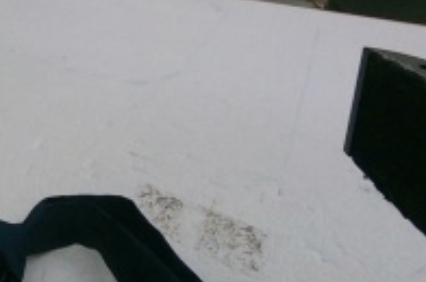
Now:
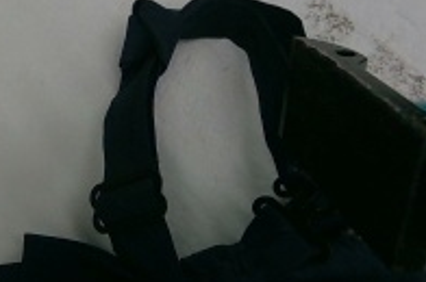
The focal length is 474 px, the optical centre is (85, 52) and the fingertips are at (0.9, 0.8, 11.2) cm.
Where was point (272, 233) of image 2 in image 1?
out of view
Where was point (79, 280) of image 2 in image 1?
out of view
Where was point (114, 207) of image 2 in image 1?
out of view
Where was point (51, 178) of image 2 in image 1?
out of view
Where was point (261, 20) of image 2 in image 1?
[104, 213]
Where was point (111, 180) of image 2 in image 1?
out of view
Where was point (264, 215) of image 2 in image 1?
out of view
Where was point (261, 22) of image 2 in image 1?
[104, 215]
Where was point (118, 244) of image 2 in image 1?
out of view
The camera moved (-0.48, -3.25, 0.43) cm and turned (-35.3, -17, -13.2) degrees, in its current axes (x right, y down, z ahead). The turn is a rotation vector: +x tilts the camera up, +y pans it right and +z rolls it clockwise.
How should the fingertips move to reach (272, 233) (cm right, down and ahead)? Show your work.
In image 1: out of view, so can't triangulate
Depth ≈ 11.5 cm
Right of the camera = (x - centre x) × depth / focal length = (272 - 85) × 11.5 / 474 = 4.5 cm
Down from the camera = (y - centre y) × depth / focal length = (233 - 52) × 11.5 / 474 = 4.4 cm
Offset = (right, down, depth) - fingertips = (4.5, 4.4, 11.5) - (0.9, 0.8, 11.2) = (3.6, 3.6, 0.3) cm
Would the fingertips close on that exact spot? no
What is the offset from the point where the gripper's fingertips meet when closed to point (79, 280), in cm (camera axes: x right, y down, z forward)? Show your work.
In image 1: out of view, so can't triangulate
Depth ≈ 13.1 cm
Right of the camera = (x - centre x) × depth / focal length = (79 - 85) × 13.1 / 474 = -0.2 cm
Down from the camera = (y - centre y) × depth / focal length = (280 - 52) × 13.1 / 474 = 6.3 cm
Offset = (right, down, depth) - fingertips = (-0.2, 6.3, 13.1) - (0.9, 0.8, 11.2) = (-1.1, 5.5, 1.9) cm
Would the fingertips close on that exact spot? no
